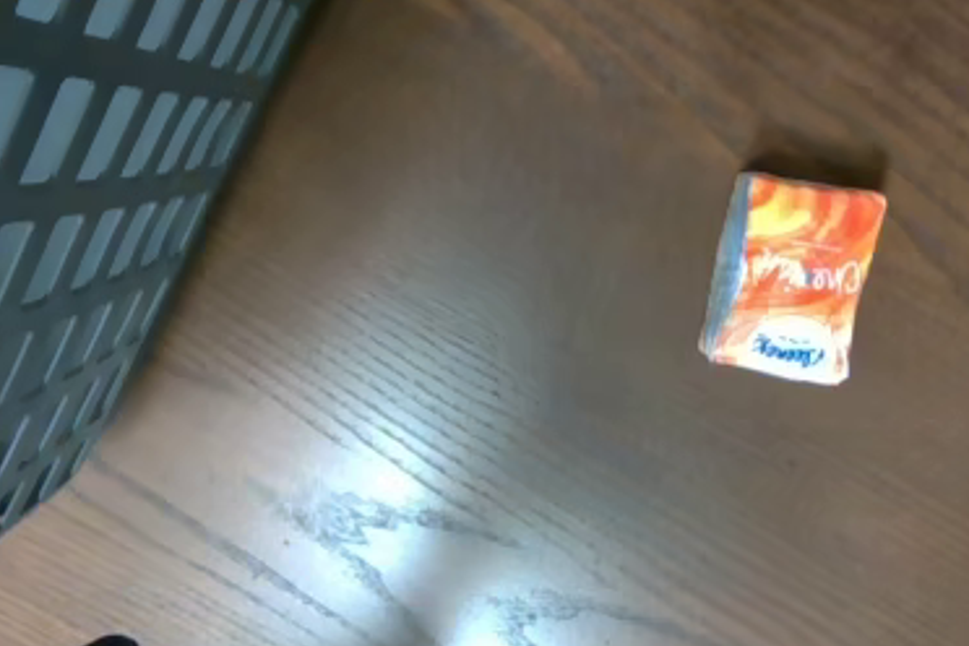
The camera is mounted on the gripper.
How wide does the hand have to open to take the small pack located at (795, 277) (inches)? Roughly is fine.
2

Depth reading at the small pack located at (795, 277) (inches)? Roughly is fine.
13

